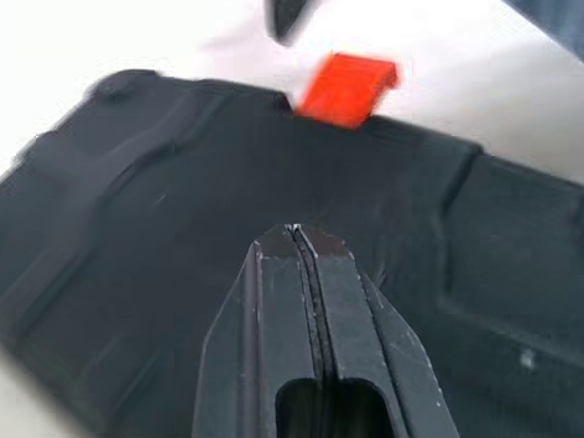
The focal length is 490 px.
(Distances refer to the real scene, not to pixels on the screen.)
<question>The spot at 506,173 is how far from the spot at 307,124?</question>
<answer>63 millimetres.</answer>
<question>Which is farther out, the spot at 307,124 or the spot at 455,276?</question>
<answer>The spot at 307,124.</answer>
<question>Depth estimate for the spot at 506,173, please.</question>
<answer>143 millimetres.</answer>
<question>Looking at this photo, what's the depth of the spot at 423,423?</question>
<answer>58 millimetres.</answer>
<question>Say how far the spot at 455,276 is from the spot at 248,93.</question>
<answer>102 millimetres.</answer>
<question>How much distance separates the camera from the spot at 248,93?</question>
<answer>181 millimetres.</answer>
<question>Find the distance between the spot at 0,220 and the camera.</question>
<answer>181 millimetres.</answer>
